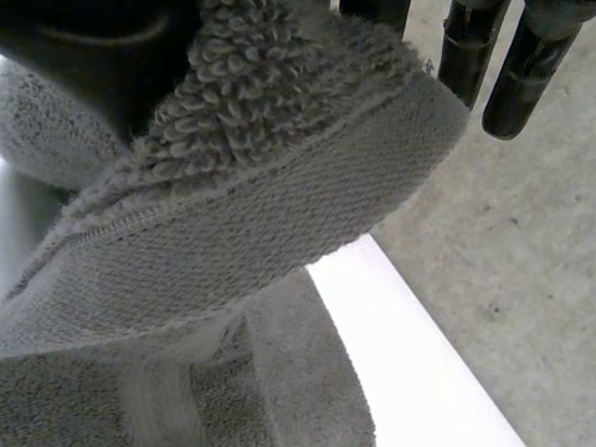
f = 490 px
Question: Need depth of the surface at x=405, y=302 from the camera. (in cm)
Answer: ~64.0 cm.

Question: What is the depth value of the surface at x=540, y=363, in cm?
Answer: ~59.7 cm.

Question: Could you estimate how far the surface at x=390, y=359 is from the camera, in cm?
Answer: ~49.4 cm.

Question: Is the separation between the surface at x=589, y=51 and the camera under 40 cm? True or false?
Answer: False.

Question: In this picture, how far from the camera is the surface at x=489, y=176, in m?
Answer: ~0.654 m.

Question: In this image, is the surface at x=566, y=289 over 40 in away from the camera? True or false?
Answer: False.

